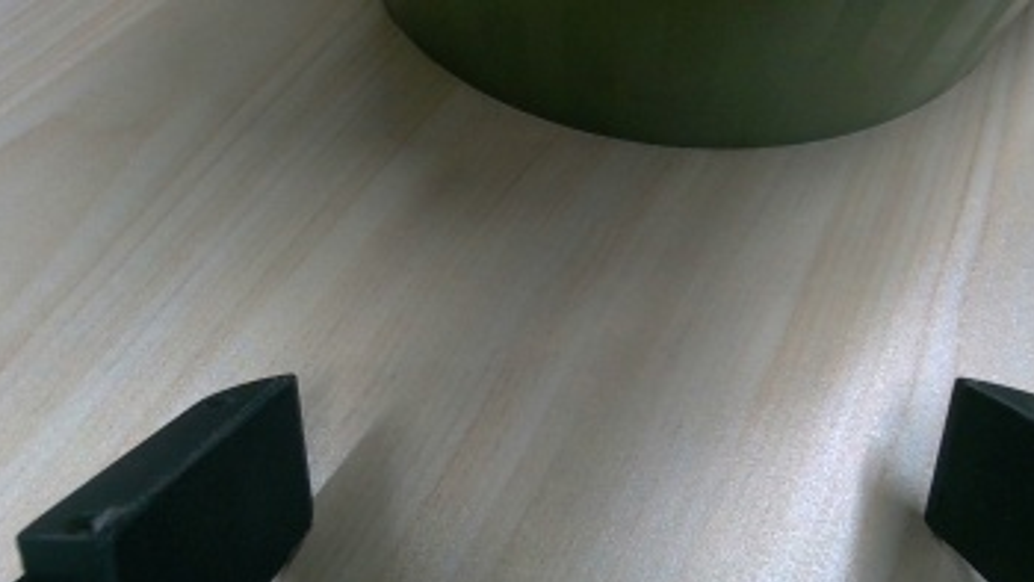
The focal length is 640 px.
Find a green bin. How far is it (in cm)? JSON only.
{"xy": [701, 69], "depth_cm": 11.3}
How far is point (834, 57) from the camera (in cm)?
11.1
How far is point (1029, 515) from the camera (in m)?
0.07
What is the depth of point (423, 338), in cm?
11.3
